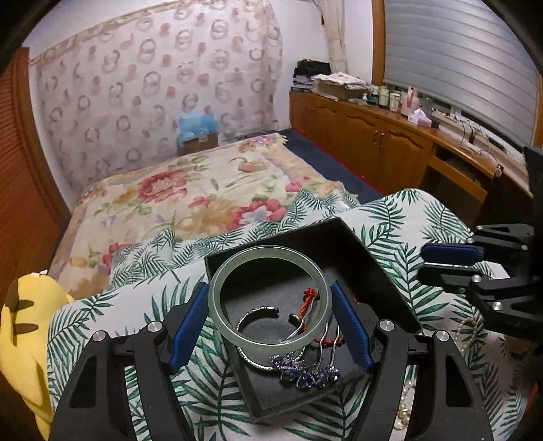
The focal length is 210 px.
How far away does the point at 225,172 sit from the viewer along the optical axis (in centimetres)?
96.4

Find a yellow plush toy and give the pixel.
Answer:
(31,326)

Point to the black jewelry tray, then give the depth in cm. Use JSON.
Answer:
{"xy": [360, 258], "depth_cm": 17.0}

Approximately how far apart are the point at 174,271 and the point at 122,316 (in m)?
0.084

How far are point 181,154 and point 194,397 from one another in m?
1.958

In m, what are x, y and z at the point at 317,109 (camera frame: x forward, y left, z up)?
(1.588, -0.410, 1.078)

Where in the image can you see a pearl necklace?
(406,404)

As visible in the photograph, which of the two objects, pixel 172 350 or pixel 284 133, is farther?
pixel 284 133

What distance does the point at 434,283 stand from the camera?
0.115m

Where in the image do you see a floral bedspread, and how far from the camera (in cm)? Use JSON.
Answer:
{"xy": [204, 190], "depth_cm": 85.8}

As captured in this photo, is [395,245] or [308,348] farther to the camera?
[395,245]

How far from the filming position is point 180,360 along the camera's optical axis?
0.063 m

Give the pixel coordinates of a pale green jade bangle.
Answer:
[217, 299]

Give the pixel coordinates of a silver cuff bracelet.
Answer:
(258, 310)

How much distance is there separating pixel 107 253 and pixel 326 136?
1.755 meters

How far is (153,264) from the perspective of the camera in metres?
0.490

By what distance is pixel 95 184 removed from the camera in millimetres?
890

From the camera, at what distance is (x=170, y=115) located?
1468mm

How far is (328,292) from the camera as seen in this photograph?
0.372 feet

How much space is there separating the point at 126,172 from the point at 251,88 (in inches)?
54.98

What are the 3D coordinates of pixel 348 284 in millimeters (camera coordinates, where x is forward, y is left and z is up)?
(196, -77, -53)

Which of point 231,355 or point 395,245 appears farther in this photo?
point 395,245

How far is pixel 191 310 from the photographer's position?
0.088m
